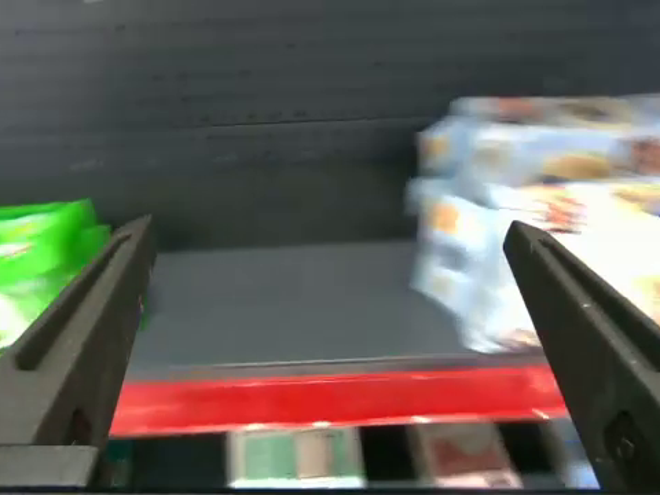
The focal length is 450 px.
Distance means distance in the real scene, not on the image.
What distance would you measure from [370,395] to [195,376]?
0.123 meters

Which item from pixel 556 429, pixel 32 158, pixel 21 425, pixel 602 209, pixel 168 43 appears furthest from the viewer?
pixel 556 429

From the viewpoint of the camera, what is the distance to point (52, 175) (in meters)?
0.532

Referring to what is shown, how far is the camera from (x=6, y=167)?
0.523 m

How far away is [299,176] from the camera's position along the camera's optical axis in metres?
0.519

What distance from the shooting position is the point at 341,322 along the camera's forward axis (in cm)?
34.7

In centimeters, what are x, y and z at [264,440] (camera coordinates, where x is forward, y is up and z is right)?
(59.7, -25.9, -8.9)

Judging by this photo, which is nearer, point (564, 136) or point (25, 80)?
point (564, 136)

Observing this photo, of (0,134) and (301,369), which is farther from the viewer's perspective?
(0,134)

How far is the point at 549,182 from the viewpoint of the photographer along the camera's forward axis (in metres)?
0.401

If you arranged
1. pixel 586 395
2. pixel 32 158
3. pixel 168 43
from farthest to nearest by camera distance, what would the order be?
pixel 32 158 → pixel 168 43 → pixel 586 395

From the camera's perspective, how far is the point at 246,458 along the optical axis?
586 mm

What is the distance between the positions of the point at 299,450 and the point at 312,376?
0.336 metres

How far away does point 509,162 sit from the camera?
1.288 ft

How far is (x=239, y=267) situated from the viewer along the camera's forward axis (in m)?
0.400

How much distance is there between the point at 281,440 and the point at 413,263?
0.343m

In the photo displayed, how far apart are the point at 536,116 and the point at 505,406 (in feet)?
0.788

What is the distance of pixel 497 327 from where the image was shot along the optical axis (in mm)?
300

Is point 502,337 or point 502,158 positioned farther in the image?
point 502,158

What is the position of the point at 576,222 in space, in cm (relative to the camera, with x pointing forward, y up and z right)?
(28.0, 1.5, 14.6)

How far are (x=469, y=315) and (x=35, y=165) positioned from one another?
51.9 centimetres

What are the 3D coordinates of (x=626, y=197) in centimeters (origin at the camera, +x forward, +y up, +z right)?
(30.1, 3.2, 18.8)

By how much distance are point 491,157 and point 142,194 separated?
362 mm
